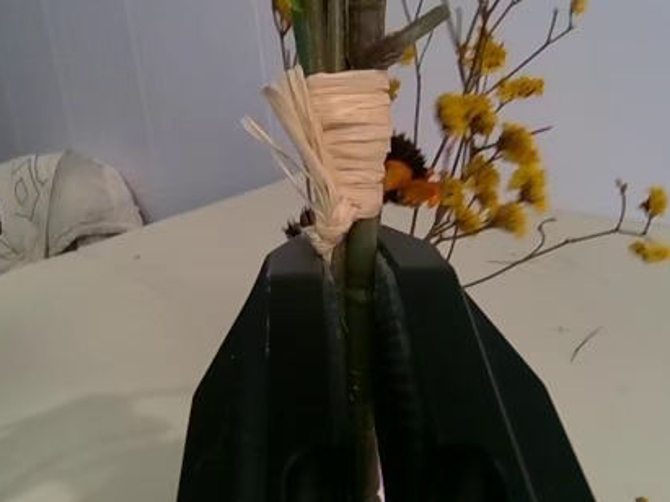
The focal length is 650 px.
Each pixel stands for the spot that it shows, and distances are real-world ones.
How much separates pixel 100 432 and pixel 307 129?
38.1 cm

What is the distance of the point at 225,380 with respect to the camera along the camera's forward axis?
0.219ft

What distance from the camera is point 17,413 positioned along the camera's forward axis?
437 mm

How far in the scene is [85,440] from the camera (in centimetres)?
40.6

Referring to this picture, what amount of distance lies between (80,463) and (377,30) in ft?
1.220

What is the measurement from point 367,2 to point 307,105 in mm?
18

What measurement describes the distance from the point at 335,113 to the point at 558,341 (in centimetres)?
44.4

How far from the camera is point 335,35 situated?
90mm

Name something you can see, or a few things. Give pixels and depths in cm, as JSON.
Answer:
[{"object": "raffia binding", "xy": [333, 149], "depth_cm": 9.0}]

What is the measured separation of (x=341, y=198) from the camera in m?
0.089

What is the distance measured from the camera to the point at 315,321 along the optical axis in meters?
0.071

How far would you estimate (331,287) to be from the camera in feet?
0.256

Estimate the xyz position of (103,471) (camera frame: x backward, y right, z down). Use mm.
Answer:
(-377, -137, 131)

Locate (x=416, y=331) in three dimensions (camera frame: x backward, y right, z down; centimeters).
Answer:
(-7.0, 0.8, 0.8)

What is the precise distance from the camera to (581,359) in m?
0.467
